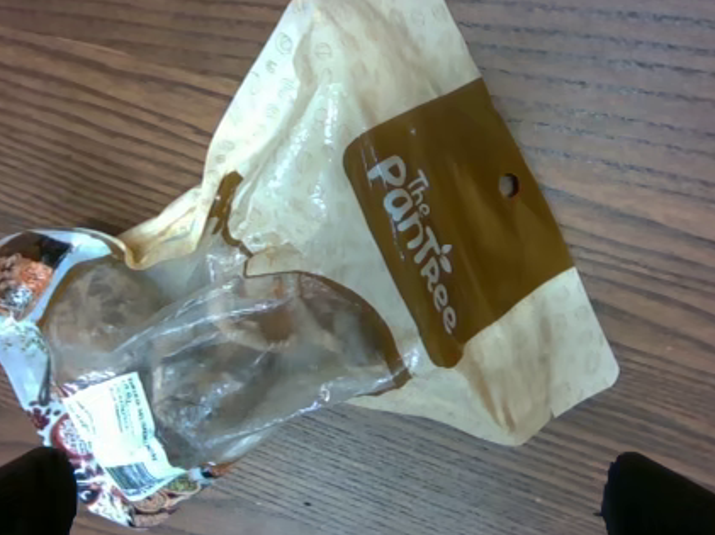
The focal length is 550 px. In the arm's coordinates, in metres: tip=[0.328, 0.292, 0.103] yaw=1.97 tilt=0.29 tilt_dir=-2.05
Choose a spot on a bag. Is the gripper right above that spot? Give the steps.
Bag: pixel (315, 279)
Spot straight below the gripper: (387, 351)
Offset right in the image ≈ -0.024 m
Offset up in the image ≈ 0.018 m
Image right, in the arm's axes = (cos(yaw), sin(yaw)) = (cos(1.97), sin(1.97)) = (-0.389, 0.921)
Image up, in the arm's axes = (-sin(yaw), cos(yaw)) = (-0.921, -0.389)
Move = offset right * image right + offset up * image up = -0.024 * (-0.389, 0.921) + 0.018 * (-0.921, -0.389) = (-0.007, -0.029) m
New position = tip + move = (0.328, 0.292) + (-0.007, -0.029) = (0.321, 0.263) m
Length of the move = sqrt((-0.007)^2 + (-0.029)^2) = 0.030 m
Lined up (within 0.02 m)? 0.030 >= 0.02, so no
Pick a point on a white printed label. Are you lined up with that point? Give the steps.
White printed label: pixel (119, 428)
Spot straight below the gripper: (387, 351)
Offset right in the image ≈ -0.096 m
Offset up in the image ≈ -0.040 m
Image right, in the arm's axes = (cos(yaw), sin(yaw)) = (cos(1.97), sin(1.97)) = (-0.389, 0.921)
Image up, in the arm's axes = (-sin(yaw), cos(yaw)) = (-0.921, -0.389)
Move = offset right * image right + offset up * image up = -0.096 * (-0.389, 0.921) + (-0.040) * (-0.921, -0.389) = (0.074, -0.073) m
New position = tip + move = (0.328, 0.292) + (0.074, -0.073) = (0.402, 0.219) m
Length of the move = sqrt(0.074^2 + (-0.073)^2) = 0.104 m
Lined up (within 0.02 m)? 0.104 >= 0.02, so no
